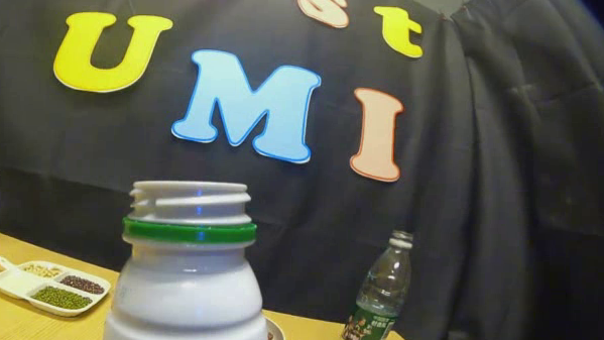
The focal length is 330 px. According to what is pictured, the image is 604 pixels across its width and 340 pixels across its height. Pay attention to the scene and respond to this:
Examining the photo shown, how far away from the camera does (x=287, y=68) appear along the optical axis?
2.734ft

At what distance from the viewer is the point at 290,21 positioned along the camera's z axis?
0.866 m

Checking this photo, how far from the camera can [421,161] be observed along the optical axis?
2.973 feet

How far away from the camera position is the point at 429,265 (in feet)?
2.752

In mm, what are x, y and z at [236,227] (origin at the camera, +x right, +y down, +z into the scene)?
(-17, 18, 86)

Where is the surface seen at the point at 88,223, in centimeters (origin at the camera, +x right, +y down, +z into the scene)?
(-48.5, 13.0, 63.3)

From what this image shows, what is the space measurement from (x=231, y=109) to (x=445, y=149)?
24.41 inches

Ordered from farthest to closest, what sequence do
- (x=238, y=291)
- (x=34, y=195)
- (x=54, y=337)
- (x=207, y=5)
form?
1. (x=207, y=5)
2. (x=34, y=195)
3. (x=54, y=337)
4. (x=238, y=291)

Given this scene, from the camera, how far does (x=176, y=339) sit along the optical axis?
0.220ft

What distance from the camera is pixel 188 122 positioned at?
2.419 ft

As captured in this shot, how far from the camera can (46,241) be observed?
59.3 cm

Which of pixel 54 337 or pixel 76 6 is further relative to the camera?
pixel 76 6

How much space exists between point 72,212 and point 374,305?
68.0 centimetres

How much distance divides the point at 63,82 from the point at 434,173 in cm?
103.0

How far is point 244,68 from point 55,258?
670mm

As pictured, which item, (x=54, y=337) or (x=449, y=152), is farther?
(x=449, y=152)

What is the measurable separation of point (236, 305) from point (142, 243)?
0.104 feet

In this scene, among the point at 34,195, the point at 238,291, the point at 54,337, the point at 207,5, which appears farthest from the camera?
the point at 207,5

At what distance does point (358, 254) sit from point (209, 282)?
786 mm

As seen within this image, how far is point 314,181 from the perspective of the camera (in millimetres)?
806

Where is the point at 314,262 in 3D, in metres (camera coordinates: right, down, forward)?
(0.037, 0.253, 0.780)

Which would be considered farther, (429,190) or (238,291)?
(429,190)

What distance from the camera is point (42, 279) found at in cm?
31.6
